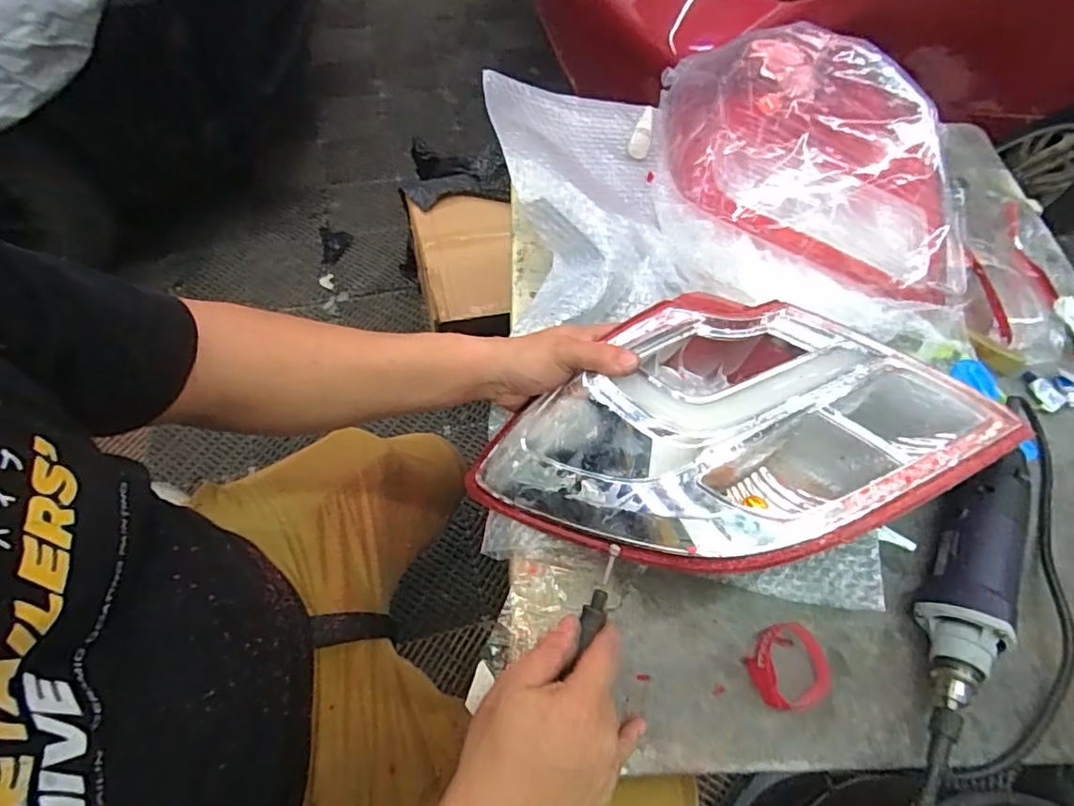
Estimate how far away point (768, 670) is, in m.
0.41
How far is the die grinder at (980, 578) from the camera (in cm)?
44.9
